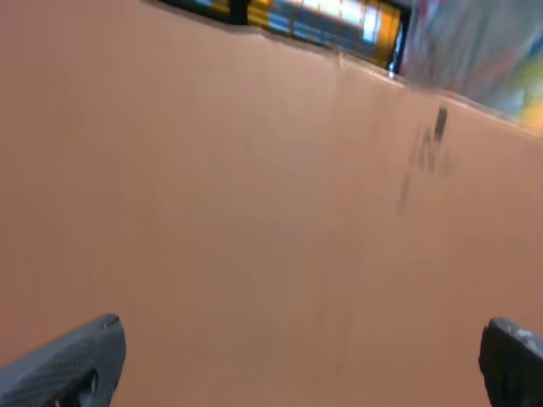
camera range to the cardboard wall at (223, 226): 64.5 centimeters
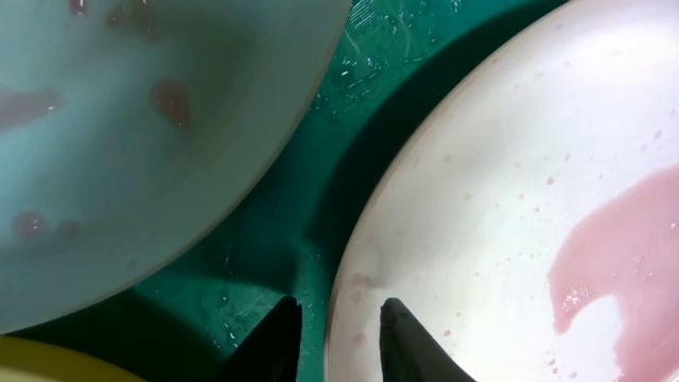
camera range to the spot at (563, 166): 10.6 centimeters
